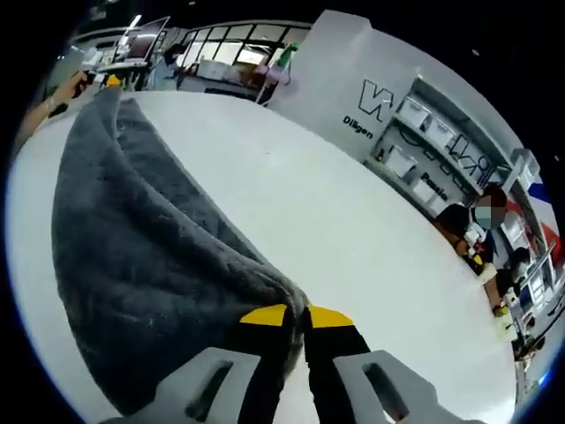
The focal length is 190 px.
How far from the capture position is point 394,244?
32.6cm

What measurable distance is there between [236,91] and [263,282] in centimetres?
264.3

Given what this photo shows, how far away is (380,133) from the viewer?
81.08 inches

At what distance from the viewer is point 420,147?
1.861 metres

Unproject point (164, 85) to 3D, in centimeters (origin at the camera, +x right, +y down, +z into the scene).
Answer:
(-184.6, -194.4, 166.3)

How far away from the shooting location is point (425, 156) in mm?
1860

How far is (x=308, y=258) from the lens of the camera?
19.6 centimetres

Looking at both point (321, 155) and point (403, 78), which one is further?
point (403, 78)

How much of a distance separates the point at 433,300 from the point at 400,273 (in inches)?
3.91

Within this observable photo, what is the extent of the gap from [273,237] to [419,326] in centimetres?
23.2

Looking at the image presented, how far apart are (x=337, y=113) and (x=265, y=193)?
251.8 cm

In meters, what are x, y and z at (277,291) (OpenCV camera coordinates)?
(-0.010, 0.048, 0.120)

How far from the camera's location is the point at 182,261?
0.117 m

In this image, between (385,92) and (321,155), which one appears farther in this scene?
(385,92)

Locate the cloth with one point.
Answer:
[141,274]

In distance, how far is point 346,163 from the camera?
2.129 ft

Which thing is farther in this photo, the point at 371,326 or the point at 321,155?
the point at 321,155

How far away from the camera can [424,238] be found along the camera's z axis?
0.473 m
